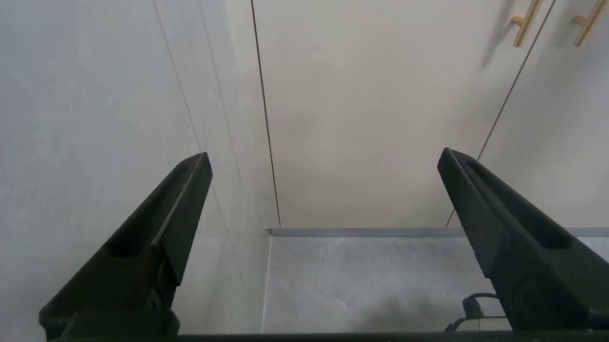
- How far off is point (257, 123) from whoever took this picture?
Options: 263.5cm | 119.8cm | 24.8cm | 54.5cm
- 54.5cm
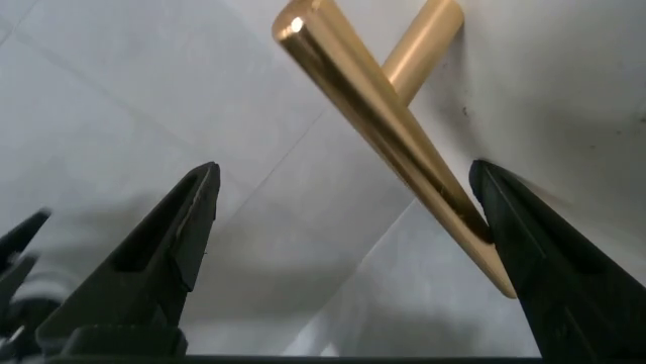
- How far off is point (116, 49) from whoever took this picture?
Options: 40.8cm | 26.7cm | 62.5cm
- 40.8cm
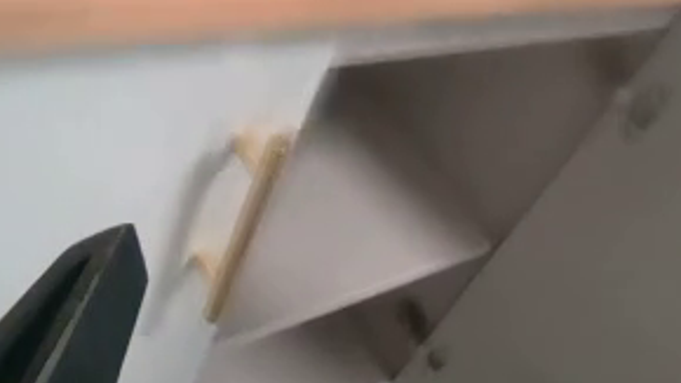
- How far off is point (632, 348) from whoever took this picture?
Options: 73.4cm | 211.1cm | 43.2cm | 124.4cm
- 73.4cm
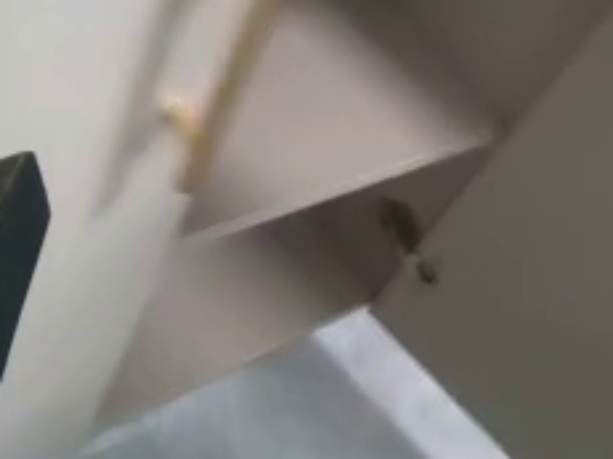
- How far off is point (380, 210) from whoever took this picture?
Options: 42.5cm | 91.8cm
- 91.8cm
